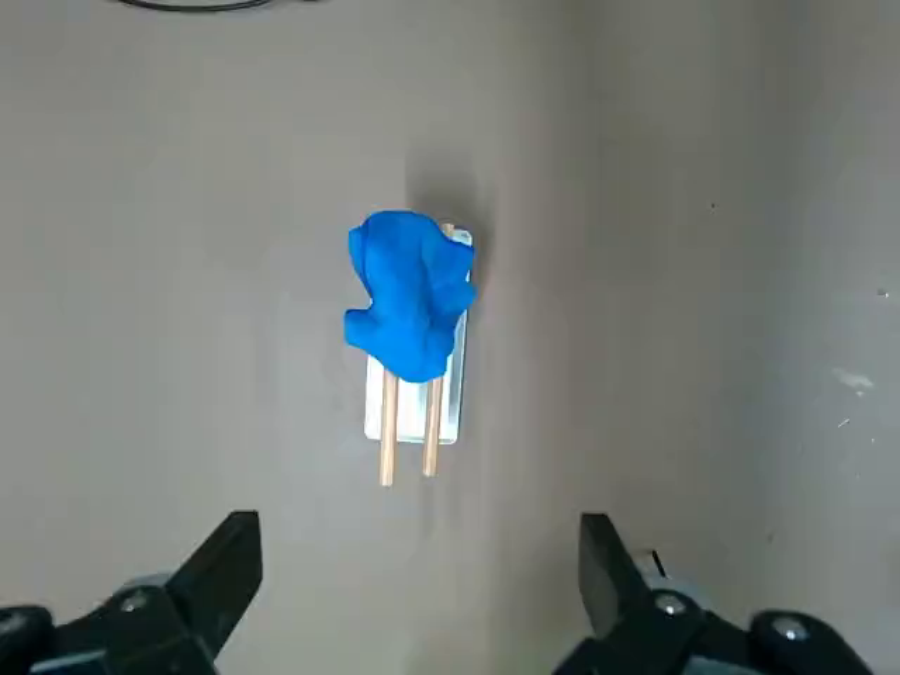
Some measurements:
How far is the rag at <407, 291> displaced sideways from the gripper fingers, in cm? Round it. Maybe 3 cm left.
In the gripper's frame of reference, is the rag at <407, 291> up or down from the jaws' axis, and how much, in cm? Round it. You'd move 6 cm up.
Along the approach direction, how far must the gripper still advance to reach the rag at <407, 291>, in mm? 284 mm more.
